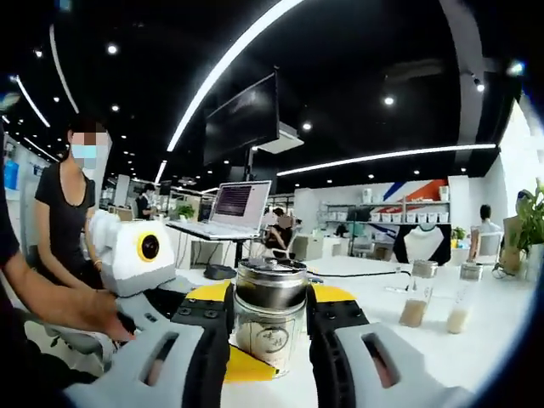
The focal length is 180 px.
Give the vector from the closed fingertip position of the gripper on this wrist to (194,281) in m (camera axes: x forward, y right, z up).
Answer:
(0.261, -0.201, -0.138)

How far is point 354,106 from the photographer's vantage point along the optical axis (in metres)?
2.519

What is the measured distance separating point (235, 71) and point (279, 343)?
2.980m

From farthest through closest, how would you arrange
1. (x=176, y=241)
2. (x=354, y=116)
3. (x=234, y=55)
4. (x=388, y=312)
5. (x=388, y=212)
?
1. (x=388, y=212)
2. (x=354, y=116)
3. (x=176, y=241)
4. (x=234, y=55)
5. (x=388, y=312)

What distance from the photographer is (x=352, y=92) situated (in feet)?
7.238

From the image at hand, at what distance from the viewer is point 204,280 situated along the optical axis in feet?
1.341

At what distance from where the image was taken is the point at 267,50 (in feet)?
5.649

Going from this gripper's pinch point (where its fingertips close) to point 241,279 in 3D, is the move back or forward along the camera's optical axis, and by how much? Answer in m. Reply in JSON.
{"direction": "back", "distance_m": 0.033}

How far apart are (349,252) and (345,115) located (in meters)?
2.949

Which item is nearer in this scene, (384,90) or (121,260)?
(121,260)

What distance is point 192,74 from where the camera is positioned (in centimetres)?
205.4

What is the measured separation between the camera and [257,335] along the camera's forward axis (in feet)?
0.283

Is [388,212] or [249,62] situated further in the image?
[388,212]

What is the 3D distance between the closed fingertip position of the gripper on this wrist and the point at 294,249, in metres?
4.190

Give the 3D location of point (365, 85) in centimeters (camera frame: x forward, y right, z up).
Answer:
(197.5, 143.2, 178.2)

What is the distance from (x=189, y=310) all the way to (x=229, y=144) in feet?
2.857

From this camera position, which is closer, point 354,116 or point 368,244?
point 354,116

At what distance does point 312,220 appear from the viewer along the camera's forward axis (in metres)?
5.657

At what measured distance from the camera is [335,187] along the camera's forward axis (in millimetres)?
5584

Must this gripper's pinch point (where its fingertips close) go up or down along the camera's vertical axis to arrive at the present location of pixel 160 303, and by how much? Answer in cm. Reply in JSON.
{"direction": "down", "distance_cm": 4.1}

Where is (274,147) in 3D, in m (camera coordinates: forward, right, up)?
(3.590, 0.094, 1.171)

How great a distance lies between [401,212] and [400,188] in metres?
0.781

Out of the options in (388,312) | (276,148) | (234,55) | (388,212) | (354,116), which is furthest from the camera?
(388,212)

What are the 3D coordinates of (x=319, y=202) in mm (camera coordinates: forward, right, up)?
(5733, 1593, 46)

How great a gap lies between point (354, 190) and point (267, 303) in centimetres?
582.7

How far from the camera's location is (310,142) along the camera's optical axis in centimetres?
397.0

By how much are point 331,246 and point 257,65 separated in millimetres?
3530
